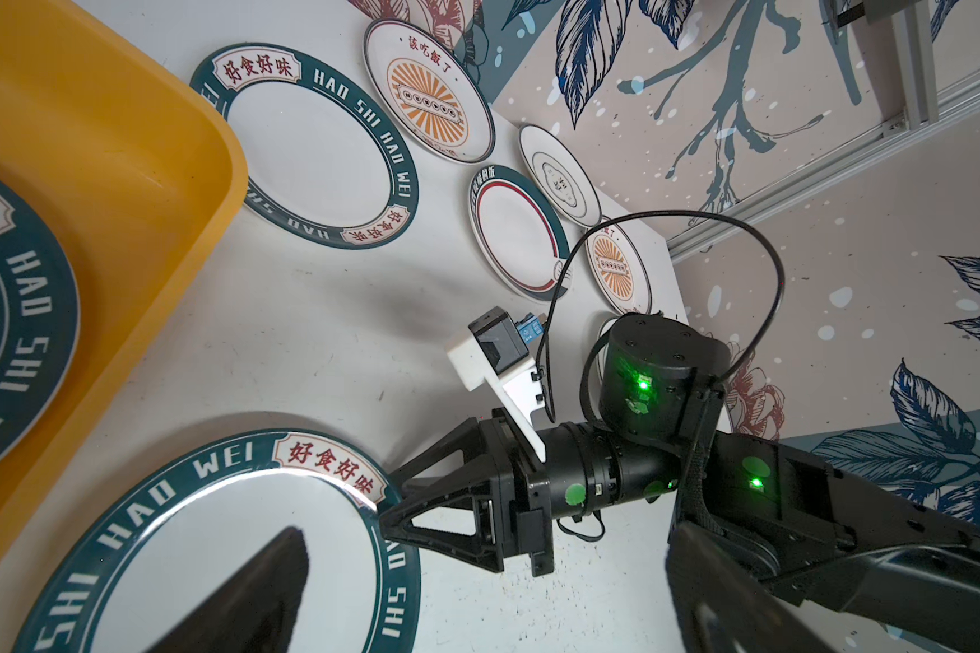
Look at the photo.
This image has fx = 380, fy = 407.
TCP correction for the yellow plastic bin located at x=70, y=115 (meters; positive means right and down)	-0.231, -0.093
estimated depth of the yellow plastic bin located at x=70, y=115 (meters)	0.212
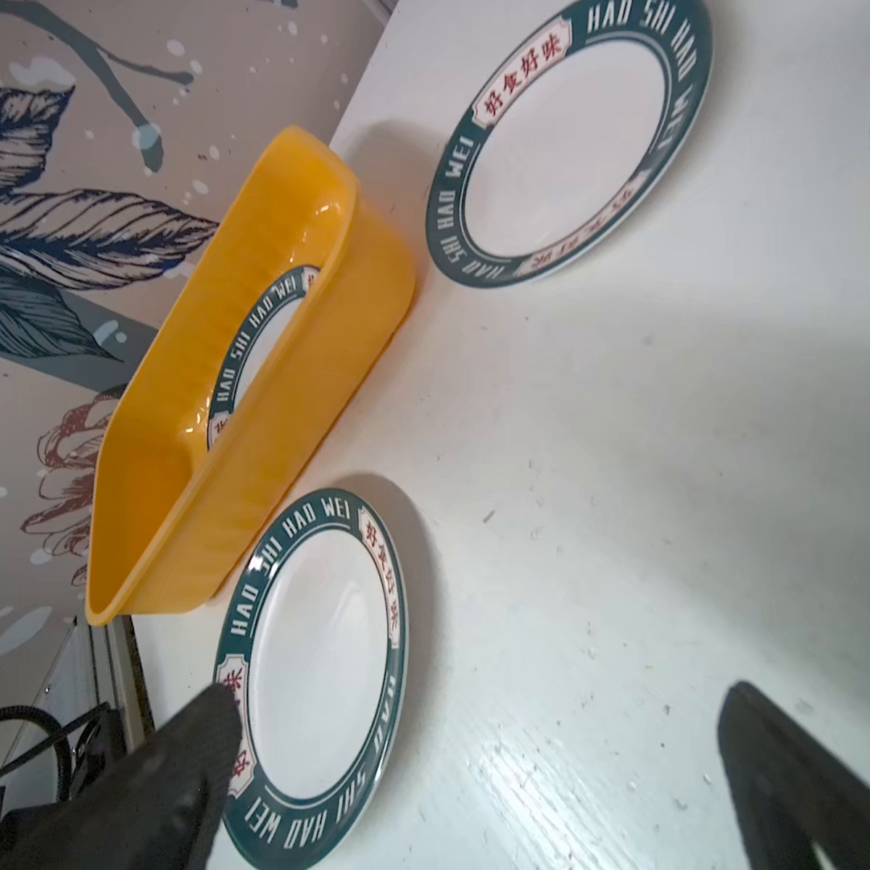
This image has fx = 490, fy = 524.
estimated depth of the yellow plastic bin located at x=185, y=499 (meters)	0.300
